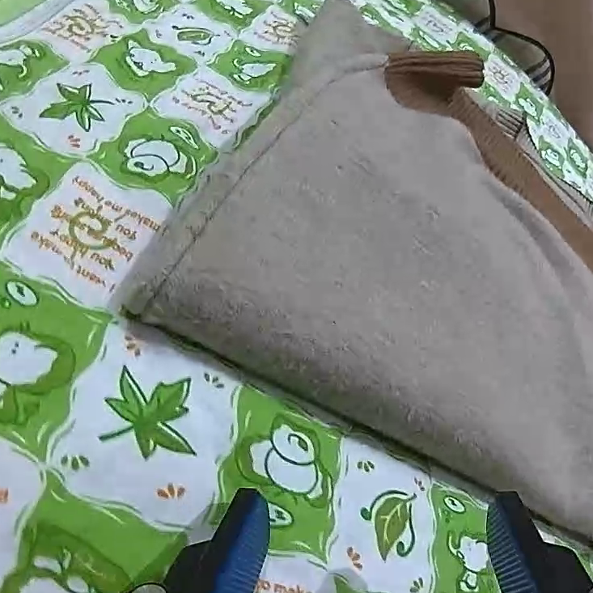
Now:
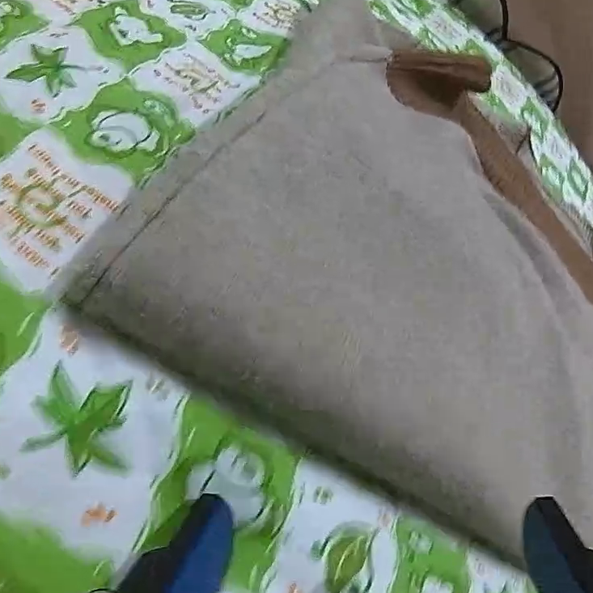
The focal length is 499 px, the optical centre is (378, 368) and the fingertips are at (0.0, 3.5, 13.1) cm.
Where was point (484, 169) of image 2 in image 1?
[485, 159]
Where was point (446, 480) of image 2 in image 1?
[471, 449]
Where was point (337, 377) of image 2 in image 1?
[366, 363]
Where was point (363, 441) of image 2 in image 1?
[394, 418]
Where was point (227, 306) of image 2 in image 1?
[267, 307]
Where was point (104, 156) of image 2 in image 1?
[141, 181]
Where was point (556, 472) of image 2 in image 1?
[573, 440]
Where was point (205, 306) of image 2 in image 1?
[248, 309]
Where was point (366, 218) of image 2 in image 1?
[379, 217]
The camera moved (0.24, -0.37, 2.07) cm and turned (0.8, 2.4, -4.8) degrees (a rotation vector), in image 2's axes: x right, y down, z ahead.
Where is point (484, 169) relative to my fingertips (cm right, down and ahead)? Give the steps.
Match in image 1: (485, 159)
Lens distortion: too large to triangulate
Depth by eye ≈ 29.1 cm
Right of the camera ≈ 6.6 cm
Down from the camera ≈ -12.5 cm
Offset = (right, down, depth) − fingertips = (6.6, -12.5, 29.1) − (0.0, 3.5, 13.1) = (6.6, -16.0, 16.0) cm
Is that point where the fingertips would close? no
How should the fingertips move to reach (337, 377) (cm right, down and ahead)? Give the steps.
Match in image 1: (366, 363)
Lens distortion: small
With the camera's turn undone = (366, 363) rotated by (-0.8, -2.4, 4.8) degrees = (345, 368)
Shift in y = 368 − 377 = -9 px, too small to triangulate
Depth by eye ≈ 15.9 cm
Right of the camera = (x − centre x) × depth / focal length = (337 − 378) × 15.9 / 499 = -1.3 cm
Down from the camera = (y − centre y) × depth / focal length = (377 − 368) × 15.9 / 499 = 0.3 cm
Offset = (right, down, depth) − fingertips = (-1.3, 0.3, 15.9) − (0.0, 3.5, 13.1) = (-1.3, -3.2, 2.8) cm
Is that point where the fingertips would close? no
